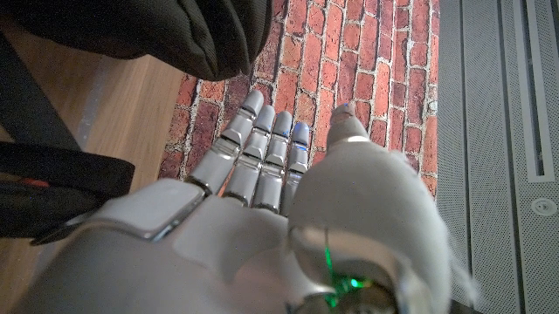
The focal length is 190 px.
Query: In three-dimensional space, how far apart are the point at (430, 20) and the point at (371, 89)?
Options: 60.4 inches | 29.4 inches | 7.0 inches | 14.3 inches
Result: 14.3 inches
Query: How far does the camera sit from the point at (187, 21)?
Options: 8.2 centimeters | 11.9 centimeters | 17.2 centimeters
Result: 11.9 centimeters
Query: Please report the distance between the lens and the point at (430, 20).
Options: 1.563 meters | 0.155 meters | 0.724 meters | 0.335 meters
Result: 0.724 meters
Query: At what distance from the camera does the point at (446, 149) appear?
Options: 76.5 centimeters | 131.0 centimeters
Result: 131.0 centimeters
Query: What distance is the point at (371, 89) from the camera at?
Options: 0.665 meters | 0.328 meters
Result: 0.665 meters
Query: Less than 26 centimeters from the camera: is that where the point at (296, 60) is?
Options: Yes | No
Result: No
